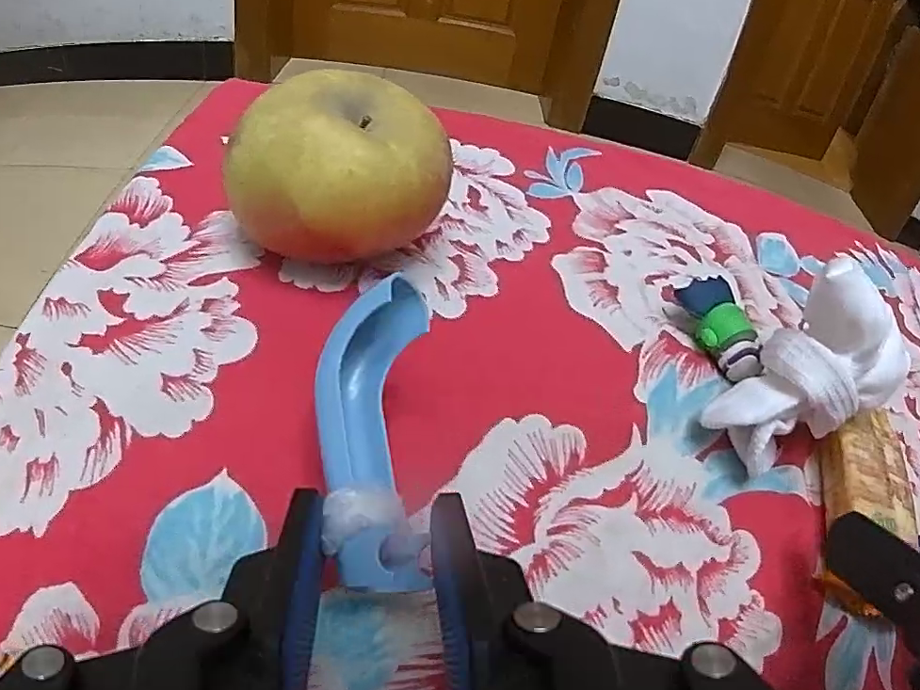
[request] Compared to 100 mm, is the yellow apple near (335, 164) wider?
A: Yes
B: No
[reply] B: No
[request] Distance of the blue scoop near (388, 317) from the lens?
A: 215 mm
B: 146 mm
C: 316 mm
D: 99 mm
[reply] B: 146 mm
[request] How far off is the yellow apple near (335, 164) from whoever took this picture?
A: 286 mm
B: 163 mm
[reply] B: 163 mm
